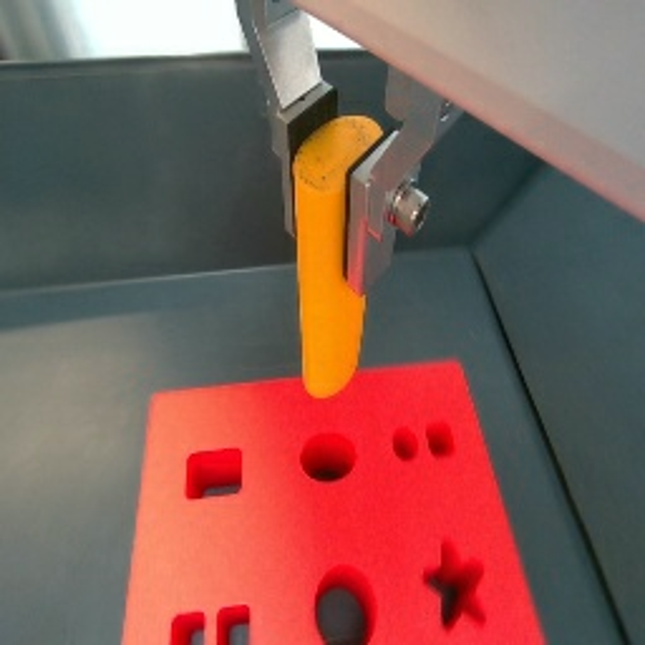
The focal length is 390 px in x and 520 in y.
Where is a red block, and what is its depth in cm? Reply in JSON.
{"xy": [258, 500], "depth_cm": 24.6}
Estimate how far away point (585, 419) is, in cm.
30.2
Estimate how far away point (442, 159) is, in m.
0.373
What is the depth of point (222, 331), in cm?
36.7
